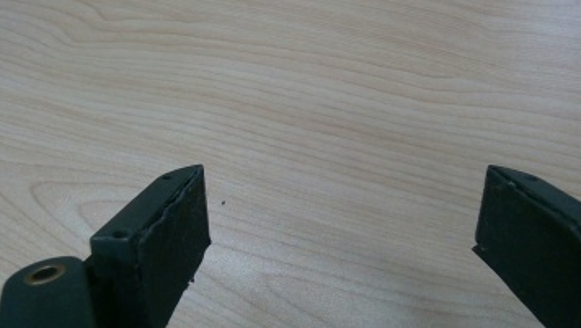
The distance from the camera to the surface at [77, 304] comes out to 2 in.
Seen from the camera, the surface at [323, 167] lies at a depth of 6 in.
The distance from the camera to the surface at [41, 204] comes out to 6 in.
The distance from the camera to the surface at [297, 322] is 5 in.
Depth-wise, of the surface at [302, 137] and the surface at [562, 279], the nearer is the surface at [562, 279].
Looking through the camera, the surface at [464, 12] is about 8 in away.
